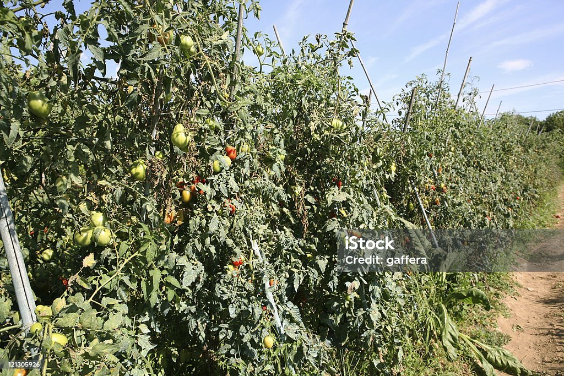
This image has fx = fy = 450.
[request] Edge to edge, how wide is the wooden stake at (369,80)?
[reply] About 26 mm.
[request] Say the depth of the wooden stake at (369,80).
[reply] About 3250 mm.
